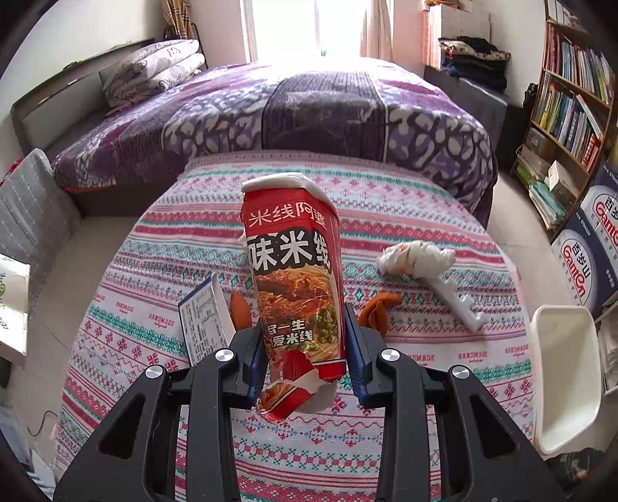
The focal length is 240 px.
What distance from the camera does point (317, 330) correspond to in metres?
0.084

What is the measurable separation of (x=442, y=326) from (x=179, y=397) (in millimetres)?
246

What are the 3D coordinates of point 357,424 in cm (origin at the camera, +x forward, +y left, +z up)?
(16.6, -4.2, -15.0)

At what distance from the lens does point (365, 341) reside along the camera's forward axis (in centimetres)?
8.8

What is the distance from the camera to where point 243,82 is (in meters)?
0.658

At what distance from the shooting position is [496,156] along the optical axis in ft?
2.867

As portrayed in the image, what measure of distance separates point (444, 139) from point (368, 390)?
1.679 ft

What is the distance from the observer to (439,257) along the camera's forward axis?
22.2cm

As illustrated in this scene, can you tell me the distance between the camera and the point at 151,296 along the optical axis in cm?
24.9

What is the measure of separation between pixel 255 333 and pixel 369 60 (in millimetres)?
1634

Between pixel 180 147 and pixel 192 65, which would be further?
pixel 192 65

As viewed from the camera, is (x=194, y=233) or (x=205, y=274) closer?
(x=205, y=274)

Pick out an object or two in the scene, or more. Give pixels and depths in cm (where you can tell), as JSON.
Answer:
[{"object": "bookshelf", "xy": [572, 108]}, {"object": "small blue-and-white box", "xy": [205, 321], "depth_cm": 20.5}, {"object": "red rice-noodle carton", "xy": [296, 270], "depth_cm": 8.6}, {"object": "white plastic strip", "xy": [462, 303], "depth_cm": 21.4}, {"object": "white trash bin", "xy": [568, 382]}]

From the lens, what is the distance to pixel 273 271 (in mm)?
85

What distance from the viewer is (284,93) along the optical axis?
473mm

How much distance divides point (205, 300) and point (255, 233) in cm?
16.1

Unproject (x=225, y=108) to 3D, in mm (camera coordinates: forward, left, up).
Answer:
(465, 197, 340)
